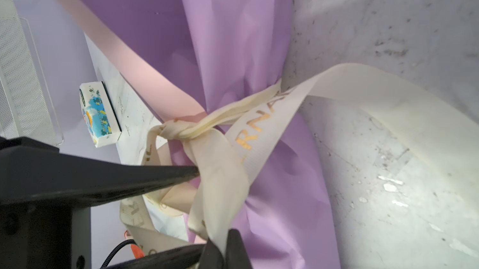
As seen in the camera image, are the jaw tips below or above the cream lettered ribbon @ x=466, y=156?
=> Below
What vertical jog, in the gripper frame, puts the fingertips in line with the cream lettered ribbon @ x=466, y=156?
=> 3.1 centimetres up
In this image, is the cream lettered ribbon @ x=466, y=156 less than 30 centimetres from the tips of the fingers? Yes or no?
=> Yes
